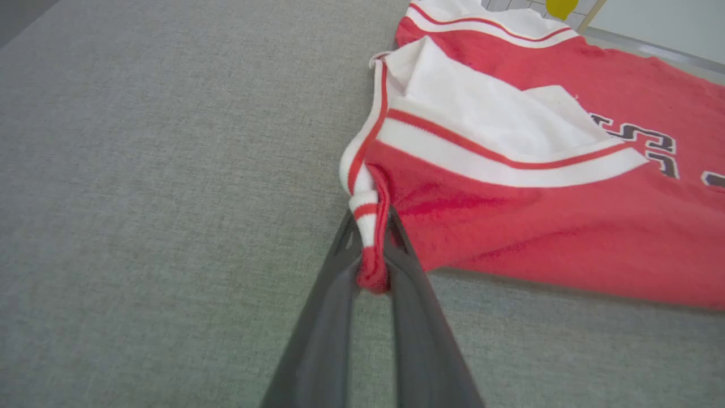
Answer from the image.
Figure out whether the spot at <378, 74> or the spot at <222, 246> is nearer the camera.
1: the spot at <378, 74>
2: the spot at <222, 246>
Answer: 2
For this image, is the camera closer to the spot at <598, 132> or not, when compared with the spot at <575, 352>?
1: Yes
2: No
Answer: 2
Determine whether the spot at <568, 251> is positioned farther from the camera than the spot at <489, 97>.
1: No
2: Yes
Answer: 1
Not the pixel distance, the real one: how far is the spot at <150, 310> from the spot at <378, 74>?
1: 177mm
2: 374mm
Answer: 1
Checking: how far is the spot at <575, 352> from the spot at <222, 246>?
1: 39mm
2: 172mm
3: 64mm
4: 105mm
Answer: 2
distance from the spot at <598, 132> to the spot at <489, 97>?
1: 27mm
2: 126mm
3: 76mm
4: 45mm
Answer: 3
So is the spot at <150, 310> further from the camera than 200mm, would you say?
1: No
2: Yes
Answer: 1
